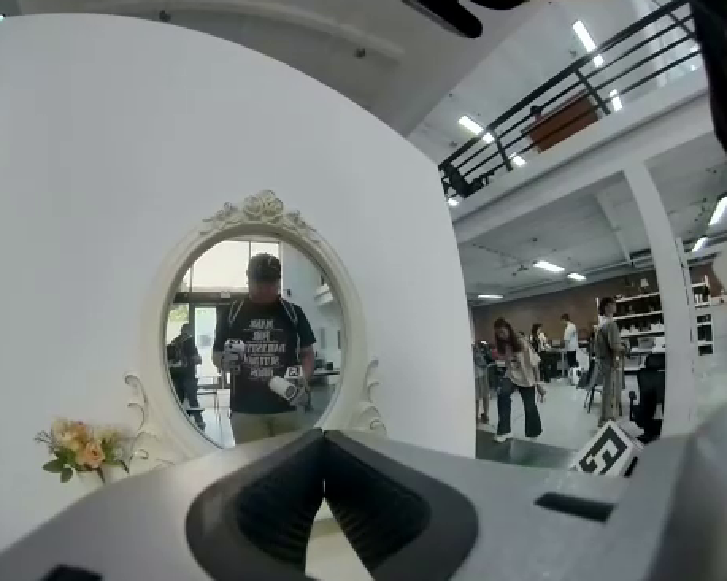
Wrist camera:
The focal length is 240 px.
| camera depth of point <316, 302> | 25.1 in |
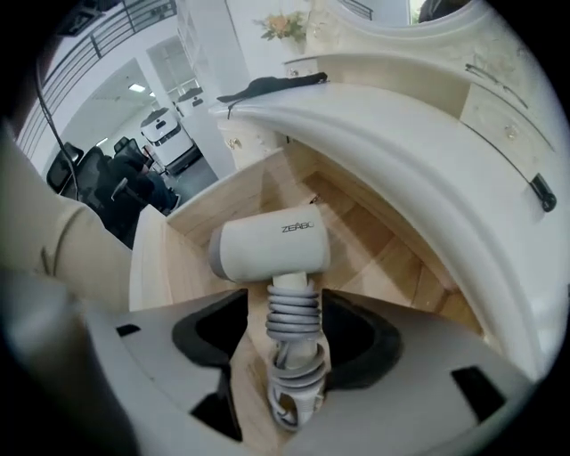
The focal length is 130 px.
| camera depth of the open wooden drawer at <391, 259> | 5.5 in |
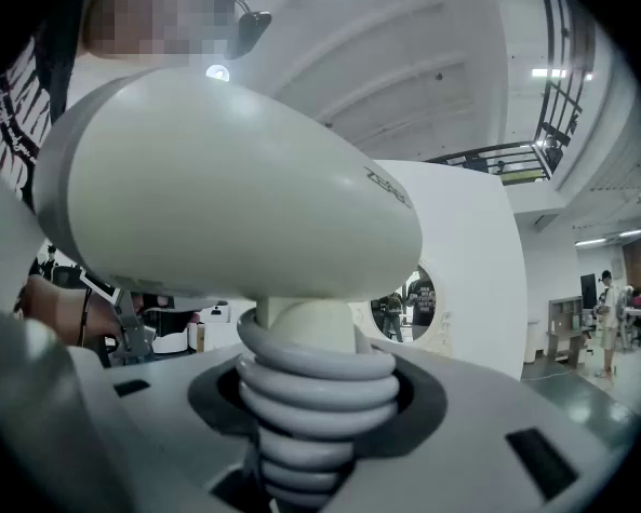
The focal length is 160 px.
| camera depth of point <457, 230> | 35.6 in |
